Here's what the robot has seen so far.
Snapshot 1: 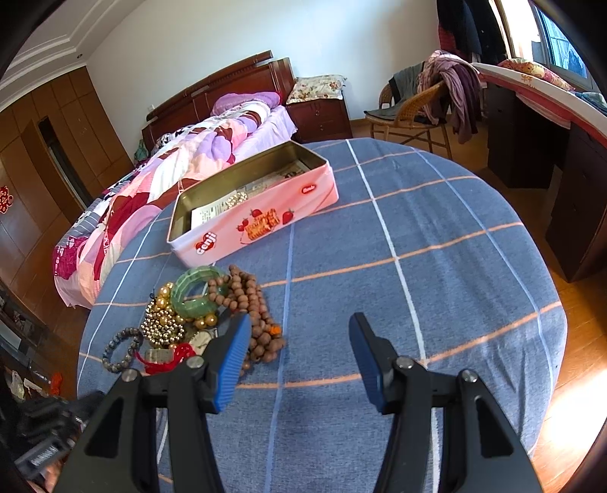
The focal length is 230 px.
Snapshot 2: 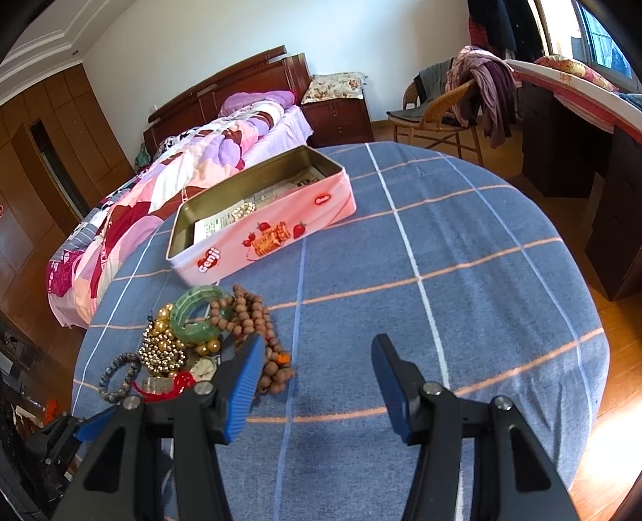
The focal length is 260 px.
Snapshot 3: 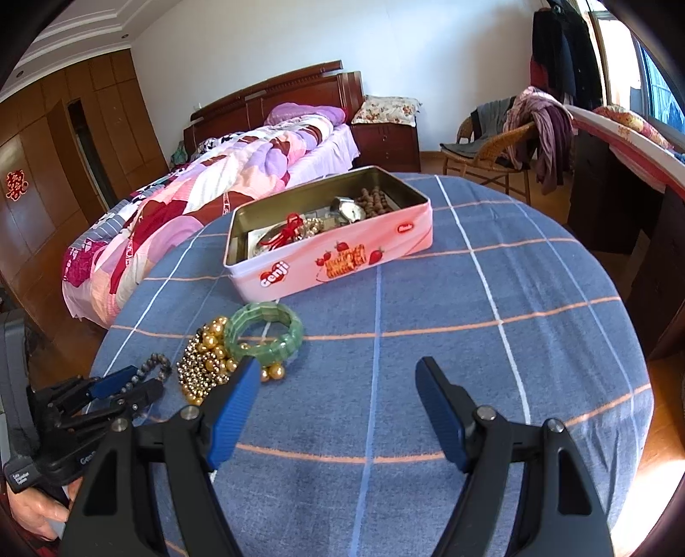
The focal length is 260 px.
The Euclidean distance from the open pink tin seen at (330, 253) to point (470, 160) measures 106.2 cm.
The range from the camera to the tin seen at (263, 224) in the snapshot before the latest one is 22.6 cm.
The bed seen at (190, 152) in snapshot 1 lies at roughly 86.2 cm from the camera.
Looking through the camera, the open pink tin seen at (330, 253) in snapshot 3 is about 22.1 cm away.
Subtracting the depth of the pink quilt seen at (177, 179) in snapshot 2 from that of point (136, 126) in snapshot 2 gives 146.4 cm.
